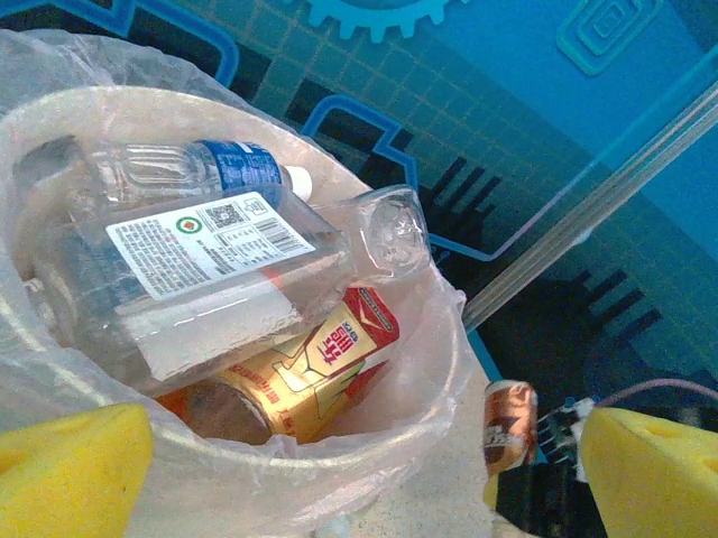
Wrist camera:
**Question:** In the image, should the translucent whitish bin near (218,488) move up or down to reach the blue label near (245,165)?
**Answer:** up

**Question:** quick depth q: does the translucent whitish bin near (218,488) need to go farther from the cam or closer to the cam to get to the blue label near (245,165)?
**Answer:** farther

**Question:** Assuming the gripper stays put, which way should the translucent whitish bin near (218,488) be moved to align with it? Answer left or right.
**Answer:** right

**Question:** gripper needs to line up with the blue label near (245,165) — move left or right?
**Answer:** left

